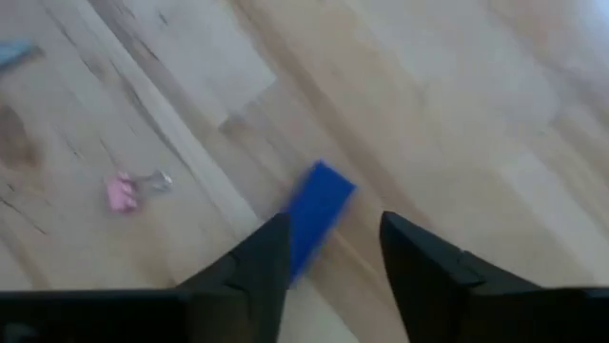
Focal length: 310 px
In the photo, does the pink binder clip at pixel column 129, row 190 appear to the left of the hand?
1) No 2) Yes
2
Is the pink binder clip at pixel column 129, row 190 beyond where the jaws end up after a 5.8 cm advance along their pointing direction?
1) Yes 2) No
2
